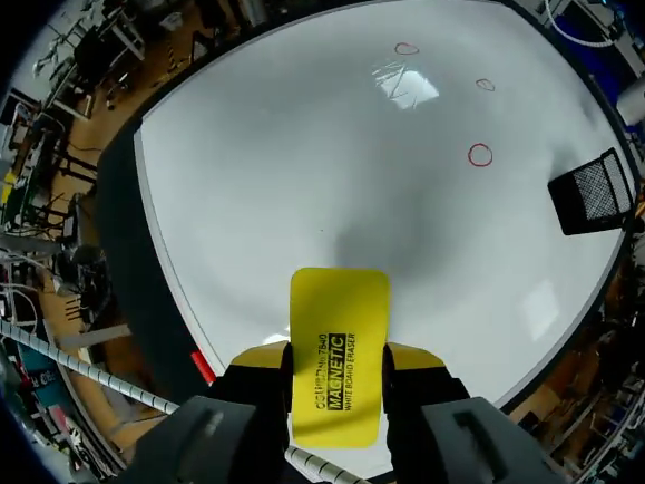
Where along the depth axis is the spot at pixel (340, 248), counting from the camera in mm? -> 200 mm
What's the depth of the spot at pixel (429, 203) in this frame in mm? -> 195 mm
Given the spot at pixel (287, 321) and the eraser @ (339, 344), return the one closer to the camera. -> the eraser @ (339, 344)
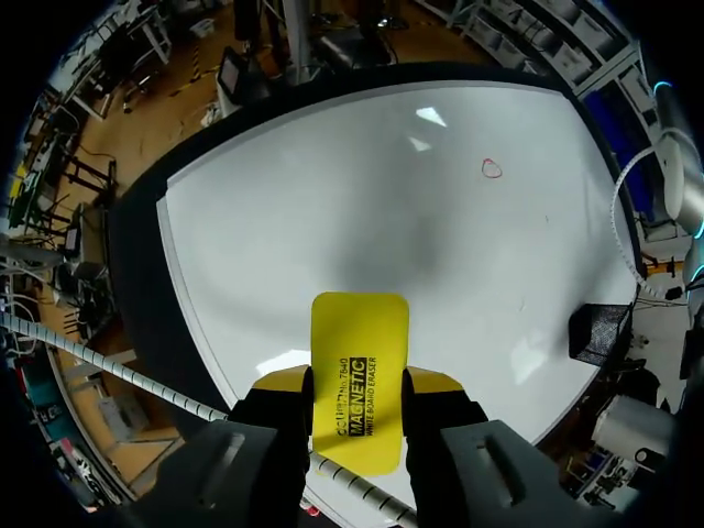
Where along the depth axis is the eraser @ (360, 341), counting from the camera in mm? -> 98 mm
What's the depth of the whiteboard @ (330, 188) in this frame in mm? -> 213 mm
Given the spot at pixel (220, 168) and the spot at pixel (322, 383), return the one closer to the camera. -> the spot at pixel (322, 383)
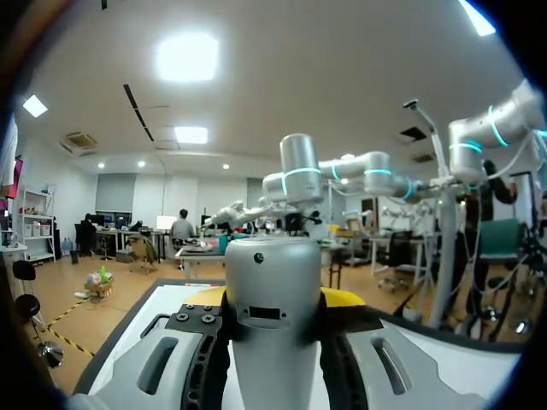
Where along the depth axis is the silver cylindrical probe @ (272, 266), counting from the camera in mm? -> 73 mm
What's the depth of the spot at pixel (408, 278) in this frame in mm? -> 2412 mm
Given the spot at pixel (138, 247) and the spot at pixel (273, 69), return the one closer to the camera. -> the spot at pixel (273, 69)
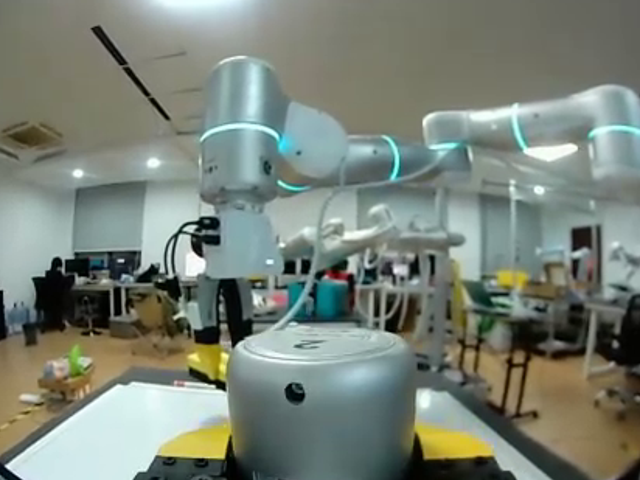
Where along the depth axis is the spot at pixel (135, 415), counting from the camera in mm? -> 372 mm
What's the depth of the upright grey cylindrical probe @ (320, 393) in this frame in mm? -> 65 mm
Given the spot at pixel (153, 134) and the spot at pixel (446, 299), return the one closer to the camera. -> the spot at pixel (446, 299)
